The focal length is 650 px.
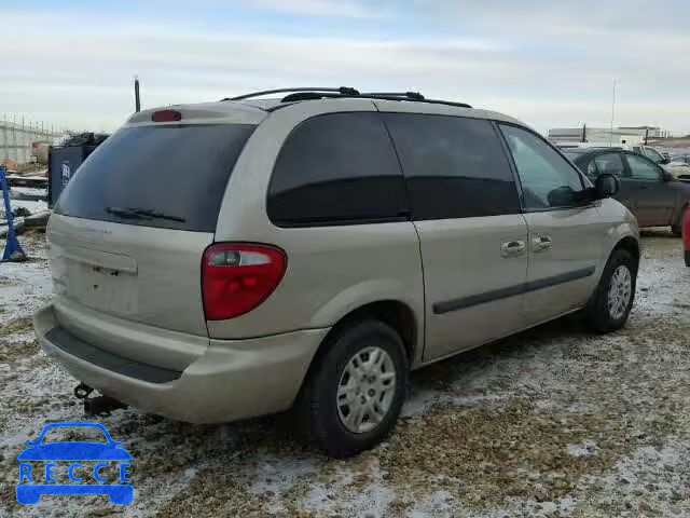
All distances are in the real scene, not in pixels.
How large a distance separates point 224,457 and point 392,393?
881 millimetres

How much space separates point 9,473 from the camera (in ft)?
9.91

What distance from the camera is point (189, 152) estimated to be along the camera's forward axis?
9.57ft

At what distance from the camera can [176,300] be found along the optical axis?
267cm

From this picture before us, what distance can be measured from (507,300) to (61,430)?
2.60 m

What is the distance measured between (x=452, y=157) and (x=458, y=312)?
87 centimetres

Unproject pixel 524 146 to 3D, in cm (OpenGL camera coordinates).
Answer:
(120, 75, -434)

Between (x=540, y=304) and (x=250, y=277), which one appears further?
(x=540, y=304)

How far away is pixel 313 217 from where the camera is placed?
9.40 feet

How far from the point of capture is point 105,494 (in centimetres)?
284

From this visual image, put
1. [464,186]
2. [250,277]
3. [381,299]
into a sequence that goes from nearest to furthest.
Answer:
[250,277], [381,299], [464,186]

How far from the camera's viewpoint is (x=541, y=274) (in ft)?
13.7

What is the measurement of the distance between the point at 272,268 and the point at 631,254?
3723mm

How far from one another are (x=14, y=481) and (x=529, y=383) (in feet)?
9.65

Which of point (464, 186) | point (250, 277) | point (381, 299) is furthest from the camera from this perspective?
point (464, 186)

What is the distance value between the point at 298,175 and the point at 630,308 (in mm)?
3618

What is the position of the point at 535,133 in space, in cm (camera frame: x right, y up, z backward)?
(132, 87, -450)

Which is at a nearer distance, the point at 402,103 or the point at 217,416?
the point at 217,416

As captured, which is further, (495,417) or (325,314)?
(495,417)

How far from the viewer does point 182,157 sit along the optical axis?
2914 millimetres

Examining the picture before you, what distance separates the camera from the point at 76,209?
3.22m

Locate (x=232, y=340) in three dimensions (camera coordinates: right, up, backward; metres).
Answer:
(-0.45, -0.33, -2.62)

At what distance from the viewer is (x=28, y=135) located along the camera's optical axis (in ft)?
149
